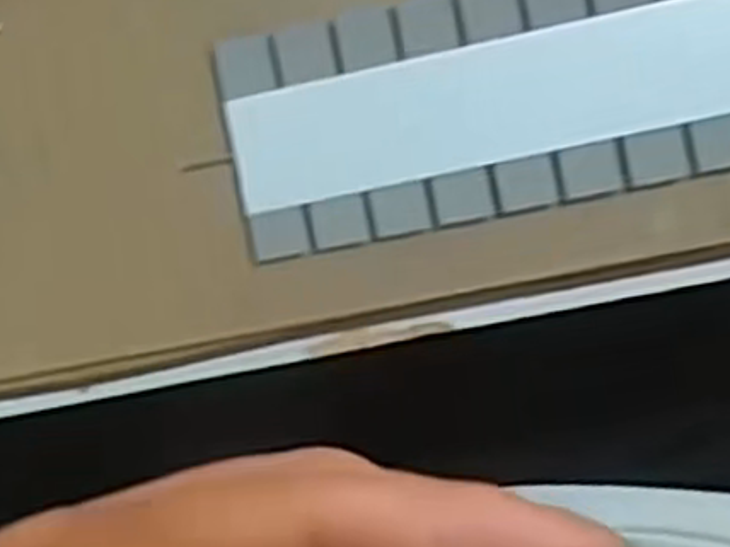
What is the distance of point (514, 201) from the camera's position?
0.21 meters

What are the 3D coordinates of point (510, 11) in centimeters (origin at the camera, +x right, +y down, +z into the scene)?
(2.4, -4.5, 20.8)

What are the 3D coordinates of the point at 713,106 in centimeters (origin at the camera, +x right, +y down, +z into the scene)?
(5.6, -2.8, 20.8)

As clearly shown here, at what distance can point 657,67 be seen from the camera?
0.680 ft

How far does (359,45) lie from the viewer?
20.7 cm

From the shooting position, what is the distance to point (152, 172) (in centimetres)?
20.8

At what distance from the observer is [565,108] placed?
207mm

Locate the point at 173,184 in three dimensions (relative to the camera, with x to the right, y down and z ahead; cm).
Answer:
(-3.5, -1.6, 21.0)

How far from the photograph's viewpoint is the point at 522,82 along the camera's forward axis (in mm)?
208

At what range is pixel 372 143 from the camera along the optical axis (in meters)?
0.21

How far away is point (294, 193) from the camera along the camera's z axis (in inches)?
8.16

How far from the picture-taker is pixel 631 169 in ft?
0.69
